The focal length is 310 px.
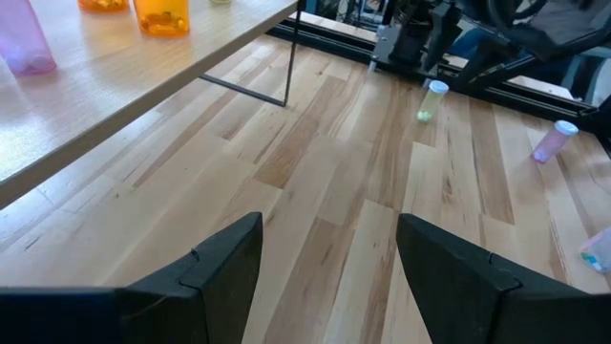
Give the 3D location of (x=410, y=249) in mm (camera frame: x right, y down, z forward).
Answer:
(32, 23, 96)

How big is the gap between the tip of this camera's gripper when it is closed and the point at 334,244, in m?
0.204

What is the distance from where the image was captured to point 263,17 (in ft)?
1.009

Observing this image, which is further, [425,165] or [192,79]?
[425,165]

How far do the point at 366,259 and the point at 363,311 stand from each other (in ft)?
0.167

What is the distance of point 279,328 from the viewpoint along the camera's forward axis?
24.4cm

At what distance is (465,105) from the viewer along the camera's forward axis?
56.0 centimetres

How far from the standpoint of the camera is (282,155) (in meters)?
0.388

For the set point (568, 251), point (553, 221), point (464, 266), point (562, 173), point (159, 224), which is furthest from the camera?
point (562, 173)

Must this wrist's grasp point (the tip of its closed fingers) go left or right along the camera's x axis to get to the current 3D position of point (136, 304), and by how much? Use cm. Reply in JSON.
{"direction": "left", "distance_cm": 3.1}

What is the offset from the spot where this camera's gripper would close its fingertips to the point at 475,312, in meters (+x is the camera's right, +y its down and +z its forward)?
(0.027, 0.011, -0.042)

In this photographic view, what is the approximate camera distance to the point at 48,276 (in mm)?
243

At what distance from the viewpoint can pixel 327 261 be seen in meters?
0.293

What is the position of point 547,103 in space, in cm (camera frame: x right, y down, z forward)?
(45.2, -13.4, 57.7)

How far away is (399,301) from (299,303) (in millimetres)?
90

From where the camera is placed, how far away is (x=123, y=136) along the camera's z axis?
1.206ft

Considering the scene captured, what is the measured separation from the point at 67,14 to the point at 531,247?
19.68 inches

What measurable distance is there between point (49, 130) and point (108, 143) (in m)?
0.226

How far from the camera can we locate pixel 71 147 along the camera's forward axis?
15.2 centimetres

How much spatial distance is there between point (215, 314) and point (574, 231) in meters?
0.464

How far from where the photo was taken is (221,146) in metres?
0.382

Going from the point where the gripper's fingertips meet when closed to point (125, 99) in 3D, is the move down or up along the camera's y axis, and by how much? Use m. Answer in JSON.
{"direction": "up", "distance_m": 0.063}

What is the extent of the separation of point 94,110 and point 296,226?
20.1 cm

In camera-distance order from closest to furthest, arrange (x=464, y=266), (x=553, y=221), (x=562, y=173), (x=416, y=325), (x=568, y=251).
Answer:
(x=464, y=266)
(x=416, y=325)
(x=568, y=251)
(x=553, y=221)
(x=562, y=173)

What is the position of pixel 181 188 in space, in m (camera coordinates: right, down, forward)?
(-0.133, 0.015, 0.326)

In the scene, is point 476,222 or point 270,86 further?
point 270,86

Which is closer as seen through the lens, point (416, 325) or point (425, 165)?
point (416, 325)
